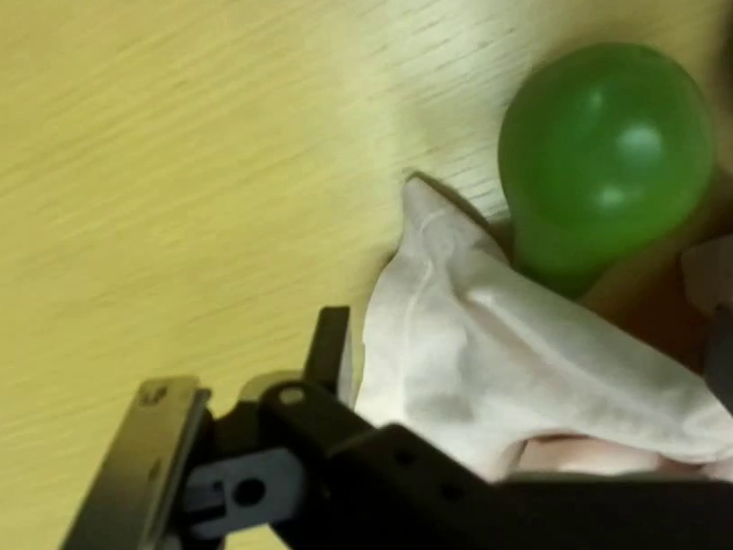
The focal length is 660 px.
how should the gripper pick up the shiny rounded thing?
grip it gently around its sides, since the smooth surface could slip.
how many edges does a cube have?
twelve edges
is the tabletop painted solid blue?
no, it's a light yellowish surface with wood grain.
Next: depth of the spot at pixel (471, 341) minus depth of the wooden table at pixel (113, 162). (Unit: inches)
-1.9 inches
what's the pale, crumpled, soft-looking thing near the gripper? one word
cloth
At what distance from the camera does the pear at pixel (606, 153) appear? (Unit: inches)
7.2 inches
